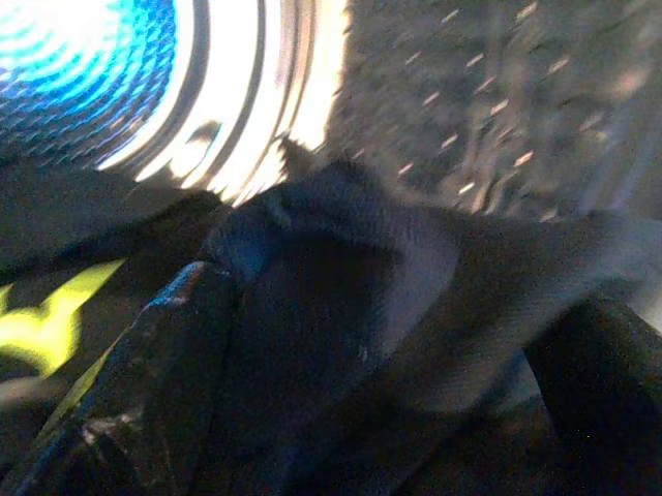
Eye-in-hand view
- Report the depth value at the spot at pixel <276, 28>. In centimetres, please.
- 44.4 cm, roughly.
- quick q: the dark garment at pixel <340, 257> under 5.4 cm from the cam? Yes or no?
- No
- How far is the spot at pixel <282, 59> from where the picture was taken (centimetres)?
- About 45.2 cm from the camera.
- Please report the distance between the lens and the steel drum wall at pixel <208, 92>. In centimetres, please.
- Looks like 45.8 cm.
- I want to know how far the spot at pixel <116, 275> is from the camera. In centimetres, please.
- Somewhere near 14.6 cm.
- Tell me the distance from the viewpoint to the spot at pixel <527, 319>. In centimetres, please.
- Somewhere near 7.8 cm.
